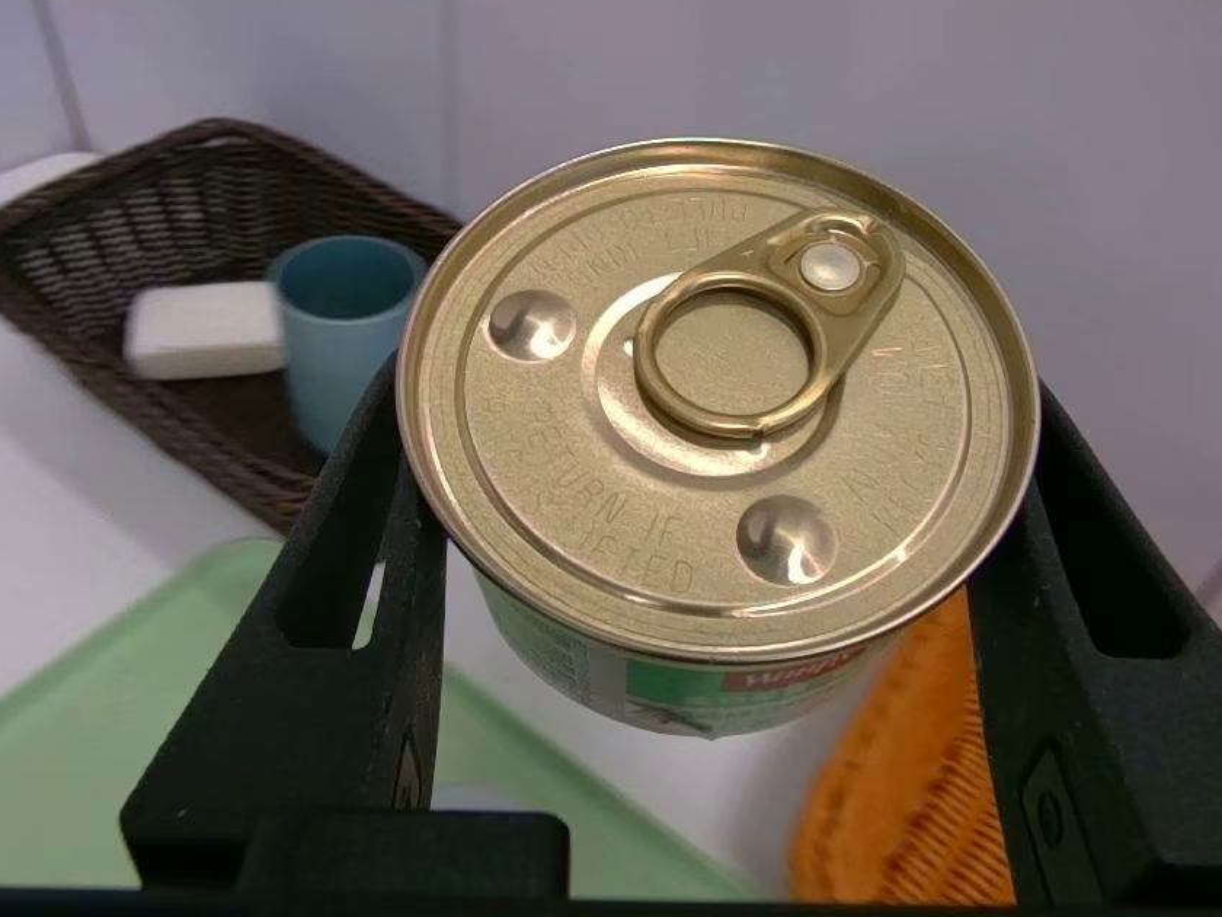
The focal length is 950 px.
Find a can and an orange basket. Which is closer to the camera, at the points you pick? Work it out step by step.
Can: pixel (722, 398), depth ≈ 9.7 cm
Orange basket: pixel (896, 846), depth ≈ 37.8 cm
Depths: 9.7 < 37.8
Answer: can
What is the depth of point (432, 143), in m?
0.532
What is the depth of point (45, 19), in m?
0.684
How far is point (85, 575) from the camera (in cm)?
46.1
